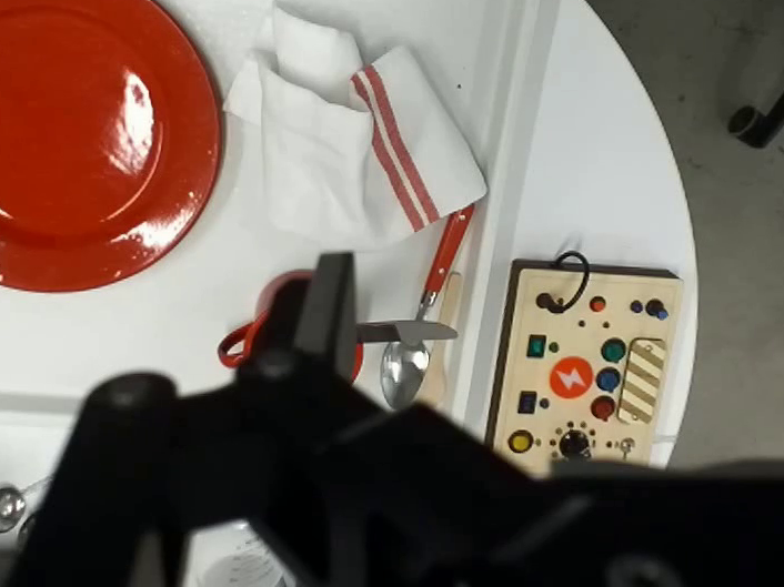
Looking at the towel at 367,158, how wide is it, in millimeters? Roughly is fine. That'd be about 142 millimetres.
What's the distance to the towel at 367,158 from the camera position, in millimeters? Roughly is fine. 599 millimetres or so.
